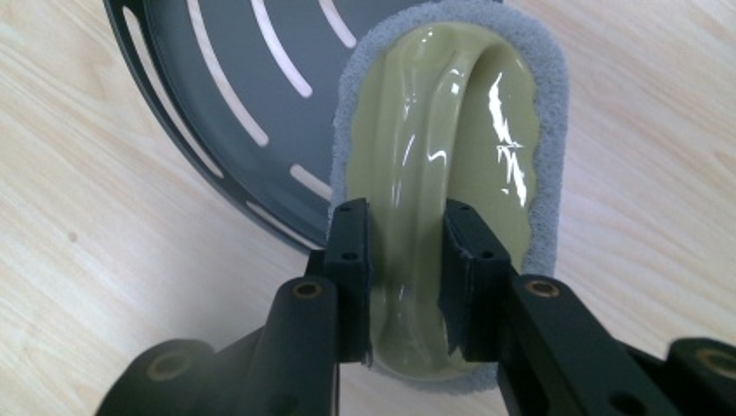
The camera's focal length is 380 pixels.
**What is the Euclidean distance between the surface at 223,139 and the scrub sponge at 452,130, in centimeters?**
Close to 17.8cm.

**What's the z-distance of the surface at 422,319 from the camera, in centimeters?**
Roughly 10.6cm from the viewpoint.

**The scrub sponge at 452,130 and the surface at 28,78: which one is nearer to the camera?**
It's the scrub sponge at 452,130.

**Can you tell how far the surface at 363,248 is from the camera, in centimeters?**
About 8.2cm.

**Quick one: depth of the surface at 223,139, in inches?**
9.4in or so.

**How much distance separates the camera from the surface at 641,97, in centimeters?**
Approximately 22.0cm.

